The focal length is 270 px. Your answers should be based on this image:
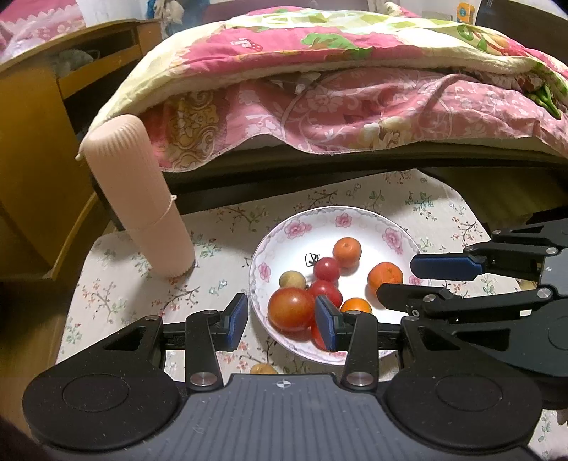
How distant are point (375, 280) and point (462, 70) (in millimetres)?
401

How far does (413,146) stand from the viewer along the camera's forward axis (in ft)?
1.082

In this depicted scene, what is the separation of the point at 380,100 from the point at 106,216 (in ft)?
2.706

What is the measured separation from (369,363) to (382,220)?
0.822ft

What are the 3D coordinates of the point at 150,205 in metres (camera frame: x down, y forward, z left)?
(-0.030, 0.218, 0.120)

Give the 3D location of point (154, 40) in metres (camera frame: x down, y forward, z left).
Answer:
(-1.062, 0.994, 0.690)

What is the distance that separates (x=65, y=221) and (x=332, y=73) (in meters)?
0.718

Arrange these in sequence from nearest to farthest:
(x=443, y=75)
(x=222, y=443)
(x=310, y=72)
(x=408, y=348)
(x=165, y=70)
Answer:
(x=222, y=443) < (x=408, y=348) < (x=165, y=70) < (x=310, y=72) < (x=443, y=75)

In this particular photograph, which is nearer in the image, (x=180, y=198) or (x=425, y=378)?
(x=425, y=378)

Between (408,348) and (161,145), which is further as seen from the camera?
(161,145)

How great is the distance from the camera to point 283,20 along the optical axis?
49.7 centimetres

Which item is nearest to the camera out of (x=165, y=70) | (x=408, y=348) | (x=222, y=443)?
(x=222, y=443)

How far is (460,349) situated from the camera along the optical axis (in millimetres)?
62

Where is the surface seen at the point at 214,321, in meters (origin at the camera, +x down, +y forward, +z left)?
(0.035, 0.106, 0.029)

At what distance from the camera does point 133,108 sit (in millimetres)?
239

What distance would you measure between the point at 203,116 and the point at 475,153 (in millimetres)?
416

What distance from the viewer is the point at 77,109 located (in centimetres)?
58.2

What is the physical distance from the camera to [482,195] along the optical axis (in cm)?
45.2

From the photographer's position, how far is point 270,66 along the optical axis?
0.238 metres

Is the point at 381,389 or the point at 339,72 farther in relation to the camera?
the point at 339,72

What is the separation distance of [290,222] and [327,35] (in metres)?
0.251

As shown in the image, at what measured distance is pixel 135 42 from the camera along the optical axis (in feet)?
2.761

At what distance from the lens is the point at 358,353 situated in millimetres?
72
